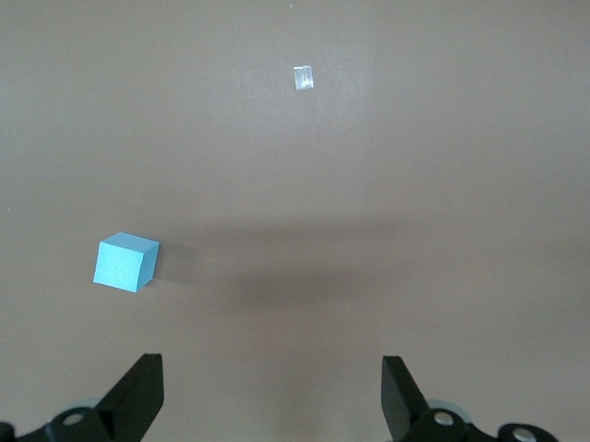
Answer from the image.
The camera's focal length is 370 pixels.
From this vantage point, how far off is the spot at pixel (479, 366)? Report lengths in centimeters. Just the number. 59.8
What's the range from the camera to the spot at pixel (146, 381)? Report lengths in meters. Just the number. 0.134
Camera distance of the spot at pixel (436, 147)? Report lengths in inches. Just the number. 20.8
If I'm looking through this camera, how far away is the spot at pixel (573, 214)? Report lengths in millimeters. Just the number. 545
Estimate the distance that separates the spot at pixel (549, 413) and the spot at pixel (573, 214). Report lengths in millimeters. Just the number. 341
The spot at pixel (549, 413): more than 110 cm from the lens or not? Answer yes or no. no
